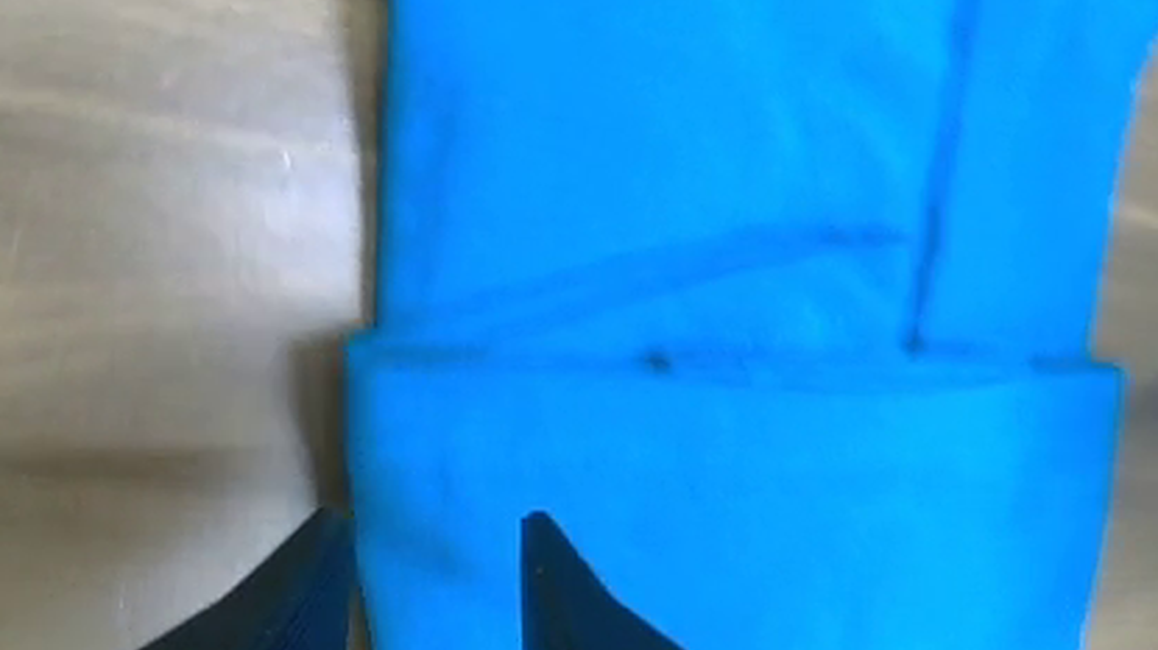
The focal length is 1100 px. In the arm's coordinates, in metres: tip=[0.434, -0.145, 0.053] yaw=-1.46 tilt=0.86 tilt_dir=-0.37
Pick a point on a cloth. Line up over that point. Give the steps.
Cloth: at (746, 135)
Where the gripper would land: (342, 472)
Gap right in the picture ≈ 0.083 m
Gap up in the picture ≈ 0.056 m
Picture right, in the arm's axes = (cos(yaw), sin(yaw)) = (cos(-1.46), sin(-1.46)) = (0.111, -0.994)
Picture up, in the arm's axes = (-sin(yaw), cos(yaw)) = (0.994, 0.111)
Move = gap right · picture right + gap up · picture up = 0.083 · (0.111, -0.994) + 0.056 · (0.994, 0.111) = (0.065, -0.076) m
Goal = tip + move = (0.434, -0.145) + (0.065, -0.076) = (0.499, -0.221) m
Distance to move = √(0.065² + (-0.076)²) = 0.100 m
Lined up before moving (within 0.02 m)? 0.100 ≥ 0.02, so no
